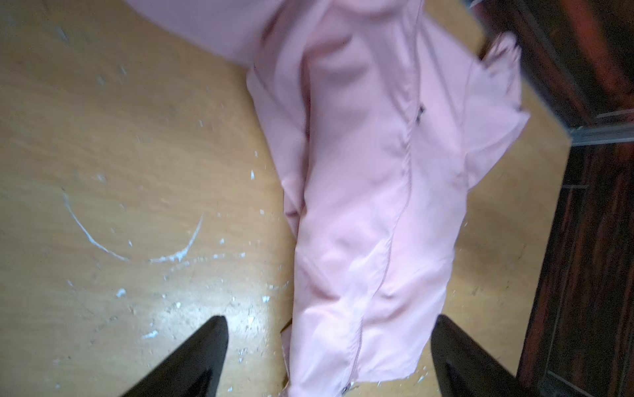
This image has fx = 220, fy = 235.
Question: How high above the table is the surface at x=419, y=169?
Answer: 4.4 cm

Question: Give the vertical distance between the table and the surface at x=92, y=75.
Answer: 0.0 cm

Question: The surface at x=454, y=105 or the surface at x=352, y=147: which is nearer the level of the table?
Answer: the surface at x=454, y=105

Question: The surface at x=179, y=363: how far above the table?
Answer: 17.6 cm

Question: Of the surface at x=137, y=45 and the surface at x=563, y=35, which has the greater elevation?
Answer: the surface at x=563, y=35

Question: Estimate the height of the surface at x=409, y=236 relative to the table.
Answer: 4.6 cm

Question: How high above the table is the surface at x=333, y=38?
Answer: 6.7 cm

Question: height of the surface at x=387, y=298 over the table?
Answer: 3.0 cm

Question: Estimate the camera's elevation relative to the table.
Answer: 24.9 cm

